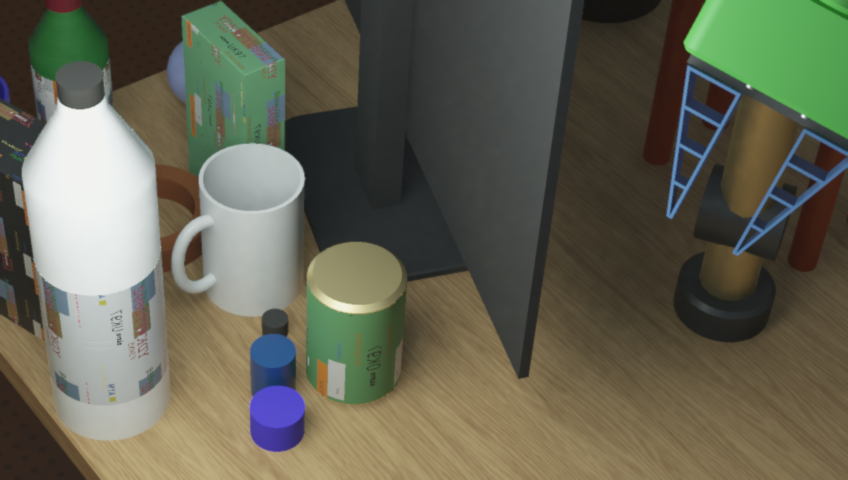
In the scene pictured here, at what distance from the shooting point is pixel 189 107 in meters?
1.441

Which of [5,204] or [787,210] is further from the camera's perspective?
[5,204]

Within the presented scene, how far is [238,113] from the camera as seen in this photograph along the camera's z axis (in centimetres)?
136.7

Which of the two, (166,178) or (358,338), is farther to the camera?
(166,178)

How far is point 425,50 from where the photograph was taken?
1330mm

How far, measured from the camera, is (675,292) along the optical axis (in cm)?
141.6

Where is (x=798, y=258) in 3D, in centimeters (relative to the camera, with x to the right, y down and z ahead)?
(31.5, 1.6, 145.6)

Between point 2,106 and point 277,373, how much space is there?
0.945 ft

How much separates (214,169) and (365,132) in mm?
149

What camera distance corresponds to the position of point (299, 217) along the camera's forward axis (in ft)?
4.431

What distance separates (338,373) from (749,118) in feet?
1.171

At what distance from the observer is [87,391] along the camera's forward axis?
125.4cm

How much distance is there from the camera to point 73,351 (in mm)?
1228

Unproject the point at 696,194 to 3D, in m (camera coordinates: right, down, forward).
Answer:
(0.240, -0.040, 1.527)

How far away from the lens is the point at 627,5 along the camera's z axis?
1686 mm

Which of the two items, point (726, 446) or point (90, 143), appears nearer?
point (90, 143)

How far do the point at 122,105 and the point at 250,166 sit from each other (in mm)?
239
